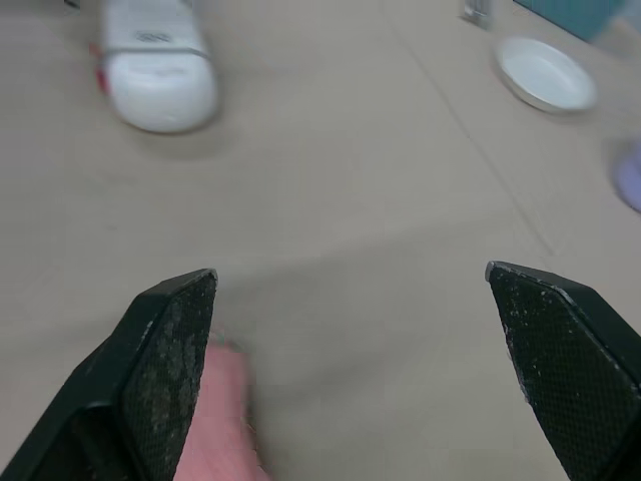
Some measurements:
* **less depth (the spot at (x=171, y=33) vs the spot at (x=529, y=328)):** the spot at (x=529, y=328)
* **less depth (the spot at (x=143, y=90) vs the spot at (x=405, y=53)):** the spot at (x=143, y=90)
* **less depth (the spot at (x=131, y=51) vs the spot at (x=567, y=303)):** the spot at (x=567, y=303)
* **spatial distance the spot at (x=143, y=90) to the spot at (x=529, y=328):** 23.9 cm
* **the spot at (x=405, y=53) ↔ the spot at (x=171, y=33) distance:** 23.0 cm
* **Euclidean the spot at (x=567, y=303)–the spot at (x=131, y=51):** 25.1 cm
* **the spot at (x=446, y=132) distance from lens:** 33.2 cm
